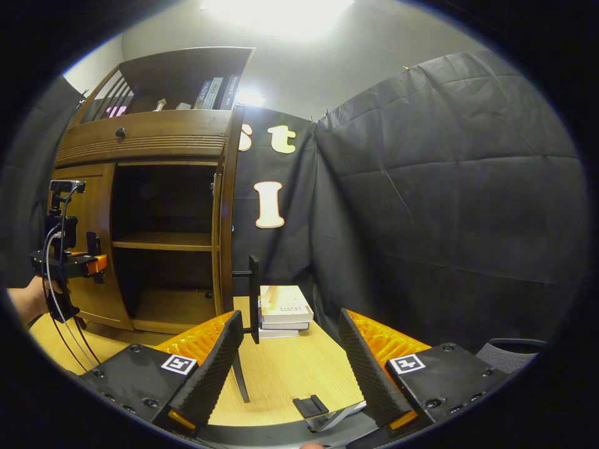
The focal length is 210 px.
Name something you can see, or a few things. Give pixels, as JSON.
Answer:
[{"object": "light wooden table", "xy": [278, 373]}]

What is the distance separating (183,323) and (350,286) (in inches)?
5.78

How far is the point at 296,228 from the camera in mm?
224

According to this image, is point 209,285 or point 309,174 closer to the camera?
point 209,285

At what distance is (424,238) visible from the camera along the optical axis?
0.418 feet

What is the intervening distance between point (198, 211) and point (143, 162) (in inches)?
3.53

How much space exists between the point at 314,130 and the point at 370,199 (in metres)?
0.173

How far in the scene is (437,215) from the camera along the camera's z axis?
0.120 meters

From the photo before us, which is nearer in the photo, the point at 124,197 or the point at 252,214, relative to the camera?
the point at 124,197

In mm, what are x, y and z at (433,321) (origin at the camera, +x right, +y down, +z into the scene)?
(109, 87, 116)

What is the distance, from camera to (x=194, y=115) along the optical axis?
0.069 metres

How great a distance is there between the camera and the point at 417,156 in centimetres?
12.7

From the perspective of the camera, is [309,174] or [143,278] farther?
[309,174]

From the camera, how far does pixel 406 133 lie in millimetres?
132

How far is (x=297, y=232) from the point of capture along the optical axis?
0.224 metres

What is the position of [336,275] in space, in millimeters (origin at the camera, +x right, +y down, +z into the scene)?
(37, 58, 192)

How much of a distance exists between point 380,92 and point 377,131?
2.40 inches

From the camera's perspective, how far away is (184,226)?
0.145m
